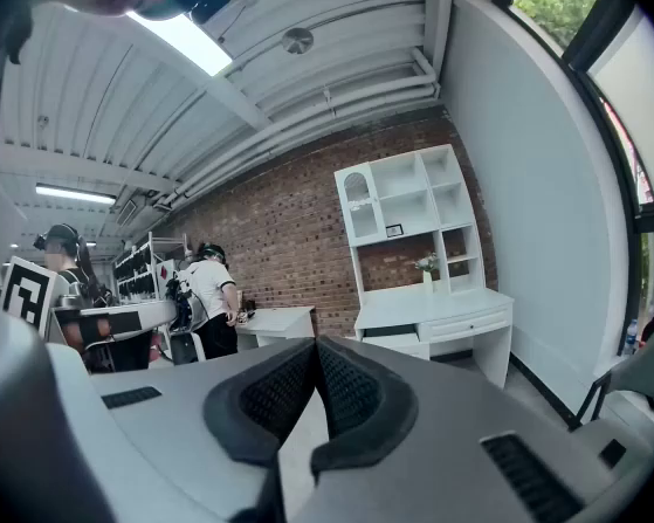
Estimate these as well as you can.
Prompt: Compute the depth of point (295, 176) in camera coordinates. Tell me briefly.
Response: Depth: 6.0 feet.

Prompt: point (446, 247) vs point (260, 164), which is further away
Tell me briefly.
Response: The farther one is point (260, 164).

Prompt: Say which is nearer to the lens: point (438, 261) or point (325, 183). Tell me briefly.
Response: point (438, 261)

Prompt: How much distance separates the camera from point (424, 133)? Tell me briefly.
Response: Maybe 4.6 feet.

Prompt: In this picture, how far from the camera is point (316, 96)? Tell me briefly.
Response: Somewhere near 4.7 feet.

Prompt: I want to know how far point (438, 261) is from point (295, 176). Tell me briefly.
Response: About 5.5 feet.

